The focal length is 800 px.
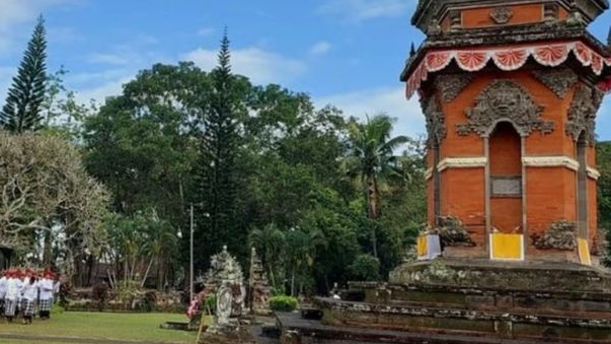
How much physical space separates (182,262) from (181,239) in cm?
126

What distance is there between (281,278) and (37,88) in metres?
15.9

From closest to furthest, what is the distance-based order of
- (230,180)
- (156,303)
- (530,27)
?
(530,27)
(156,303)
(230,180)

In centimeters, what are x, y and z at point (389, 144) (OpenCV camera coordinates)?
(470, -159, 4688)

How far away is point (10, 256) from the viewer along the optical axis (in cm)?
3405

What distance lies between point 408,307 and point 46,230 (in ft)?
70.8

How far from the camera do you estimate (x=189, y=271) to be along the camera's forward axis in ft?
132

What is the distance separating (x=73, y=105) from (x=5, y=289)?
87.2 ft

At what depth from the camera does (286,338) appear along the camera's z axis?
1319cm

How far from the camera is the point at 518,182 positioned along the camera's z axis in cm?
1674

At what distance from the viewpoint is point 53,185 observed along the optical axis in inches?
1076

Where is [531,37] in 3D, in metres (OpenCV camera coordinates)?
(4.33, -2.63, 16.19)

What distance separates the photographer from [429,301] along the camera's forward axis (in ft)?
47.6

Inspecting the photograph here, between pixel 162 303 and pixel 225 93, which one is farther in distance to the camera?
pixel 225 93

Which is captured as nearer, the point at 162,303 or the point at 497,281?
the point at 497,281

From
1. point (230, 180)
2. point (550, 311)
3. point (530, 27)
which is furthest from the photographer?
point (230, 180)

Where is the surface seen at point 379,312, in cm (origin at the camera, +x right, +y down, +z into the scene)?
(120, 234, 1386)

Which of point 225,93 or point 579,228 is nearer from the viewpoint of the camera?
point 579,228

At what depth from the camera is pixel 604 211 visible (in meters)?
38.1

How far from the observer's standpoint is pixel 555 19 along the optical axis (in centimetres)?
1705

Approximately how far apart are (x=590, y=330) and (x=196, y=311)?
11.6 meters

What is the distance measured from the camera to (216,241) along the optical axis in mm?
39050

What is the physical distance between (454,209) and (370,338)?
4.92 metres
